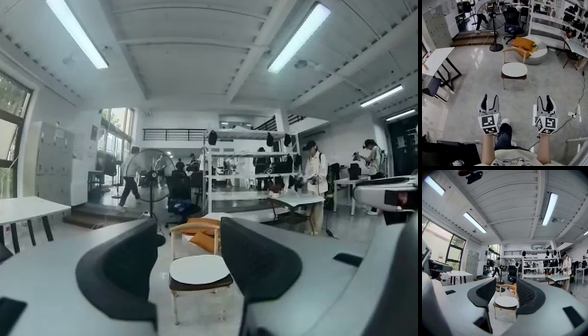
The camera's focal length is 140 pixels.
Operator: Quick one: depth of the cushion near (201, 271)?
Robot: roughly 0.86 metres
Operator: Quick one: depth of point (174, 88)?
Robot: roughly 2.86 metres
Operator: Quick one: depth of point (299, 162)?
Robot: roughly 2.96 metres
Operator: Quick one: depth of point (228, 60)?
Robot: roughly 2.06 metres
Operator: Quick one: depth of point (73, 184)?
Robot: roughly 2.38 metres
